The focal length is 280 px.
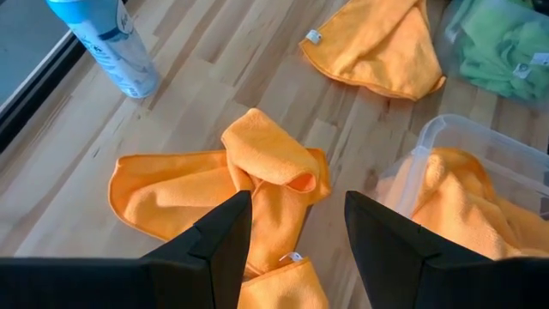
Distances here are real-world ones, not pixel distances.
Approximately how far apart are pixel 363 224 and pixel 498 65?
48.6 cm

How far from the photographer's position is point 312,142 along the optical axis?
1.349 ft

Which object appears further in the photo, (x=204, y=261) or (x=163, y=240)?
(x=163, y=240)

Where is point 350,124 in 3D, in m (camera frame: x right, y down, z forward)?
(0.113, -0.051, 0.426)

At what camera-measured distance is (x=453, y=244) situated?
65 millimetres

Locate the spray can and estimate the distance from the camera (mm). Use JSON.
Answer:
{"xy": [108, 45], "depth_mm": 295}

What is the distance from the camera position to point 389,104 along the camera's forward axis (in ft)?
1.451

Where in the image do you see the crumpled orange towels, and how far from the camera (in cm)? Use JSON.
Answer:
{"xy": [256, 185], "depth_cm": 35.3}

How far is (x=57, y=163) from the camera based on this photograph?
369 millimetres

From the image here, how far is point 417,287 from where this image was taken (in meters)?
0.062

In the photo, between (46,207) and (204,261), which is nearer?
(204,261)

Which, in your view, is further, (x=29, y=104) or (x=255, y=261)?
(x=29, y=104)

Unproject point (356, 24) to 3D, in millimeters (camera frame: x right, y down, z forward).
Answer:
(138, -229, 477)

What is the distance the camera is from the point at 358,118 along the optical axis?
0.430m

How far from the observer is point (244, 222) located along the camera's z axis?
8.7cm

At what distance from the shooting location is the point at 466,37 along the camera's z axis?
0.412 m

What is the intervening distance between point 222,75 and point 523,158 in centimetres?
38.7

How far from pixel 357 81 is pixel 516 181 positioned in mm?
237

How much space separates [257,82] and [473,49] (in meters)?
0.333
